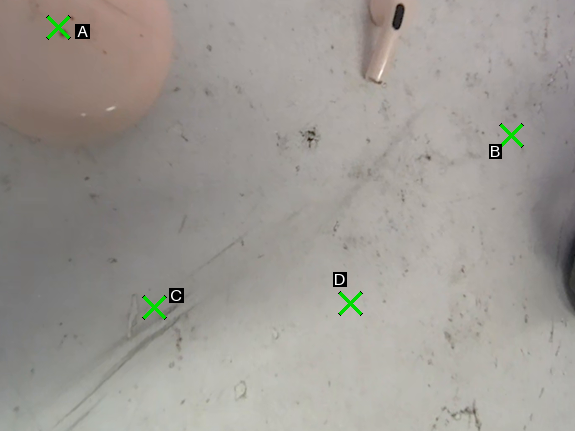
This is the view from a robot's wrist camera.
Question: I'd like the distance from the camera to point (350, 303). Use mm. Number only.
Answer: 181

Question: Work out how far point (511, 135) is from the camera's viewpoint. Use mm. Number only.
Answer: 217

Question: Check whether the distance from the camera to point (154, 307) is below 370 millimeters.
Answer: Yes

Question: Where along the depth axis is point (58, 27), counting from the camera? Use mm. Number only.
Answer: 119

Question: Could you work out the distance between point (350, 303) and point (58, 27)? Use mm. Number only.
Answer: 113

